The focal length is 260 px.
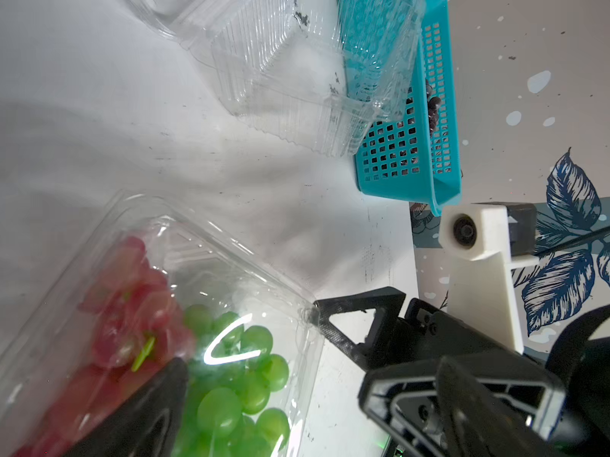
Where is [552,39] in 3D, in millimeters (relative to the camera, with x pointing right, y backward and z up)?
(423, -424, 302)

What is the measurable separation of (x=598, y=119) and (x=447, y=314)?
0.49 meters

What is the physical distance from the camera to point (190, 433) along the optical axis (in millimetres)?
112

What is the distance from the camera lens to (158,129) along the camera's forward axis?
15.5 cm

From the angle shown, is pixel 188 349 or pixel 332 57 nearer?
pixel 188 349

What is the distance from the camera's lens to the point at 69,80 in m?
0.12

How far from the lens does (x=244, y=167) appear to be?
8.13 inches

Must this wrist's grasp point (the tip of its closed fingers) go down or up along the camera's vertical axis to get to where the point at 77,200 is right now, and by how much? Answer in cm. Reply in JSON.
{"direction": "up", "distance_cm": 6.1}

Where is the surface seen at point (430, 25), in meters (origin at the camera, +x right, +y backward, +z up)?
(0.230, -0.459, 0.348)

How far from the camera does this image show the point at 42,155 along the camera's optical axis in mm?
117

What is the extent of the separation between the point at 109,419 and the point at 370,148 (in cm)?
33.5

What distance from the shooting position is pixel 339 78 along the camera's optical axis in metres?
0.34

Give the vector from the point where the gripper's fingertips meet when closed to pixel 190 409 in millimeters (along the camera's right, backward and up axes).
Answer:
(-52, -19, -26)

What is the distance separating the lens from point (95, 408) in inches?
3.74

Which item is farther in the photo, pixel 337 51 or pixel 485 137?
pixel 485 137

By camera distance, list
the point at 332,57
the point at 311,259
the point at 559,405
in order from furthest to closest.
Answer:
the point at 332,57 → the point at 311,259 → the point at 559,405

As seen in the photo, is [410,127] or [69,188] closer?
[69,188]

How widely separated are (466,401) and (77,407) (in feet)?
0.43

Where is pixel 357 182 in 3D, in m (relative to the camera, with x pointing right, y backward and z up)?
(0.075, -0.369, 0.062)

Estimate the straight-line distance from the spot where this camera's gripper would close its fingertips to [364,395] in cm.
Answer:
3.1

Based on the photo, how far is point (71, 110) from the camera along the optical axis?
12.4cm

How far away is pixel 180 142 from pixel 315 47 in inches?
8.57

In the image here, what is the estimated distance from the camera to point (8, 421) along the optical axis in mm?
108

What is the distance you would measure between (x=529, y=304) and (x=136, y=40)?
0.69 meters

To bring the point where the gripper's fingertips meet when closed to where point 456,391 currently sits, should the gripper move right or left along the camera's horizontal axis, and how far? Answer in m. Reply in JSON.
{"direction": "right", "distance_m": 0.047}

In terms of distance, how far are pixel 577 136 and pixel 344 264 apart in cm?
45.8

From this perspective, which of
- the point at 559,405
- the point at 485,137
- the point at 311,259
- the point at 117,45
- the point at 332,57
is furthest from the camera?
the point at 485,137
